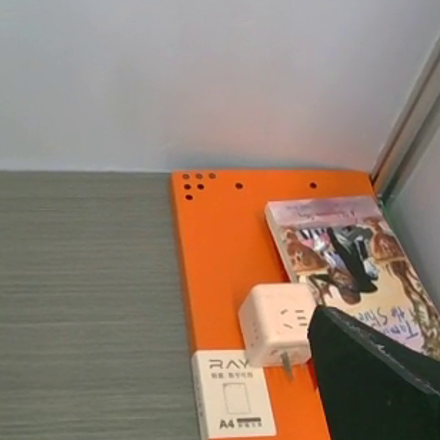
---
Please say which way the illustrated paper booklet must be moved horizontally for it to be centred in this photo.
left

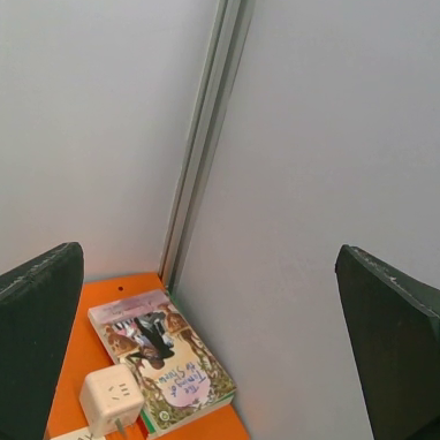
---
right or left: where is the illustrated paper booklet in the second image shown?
left

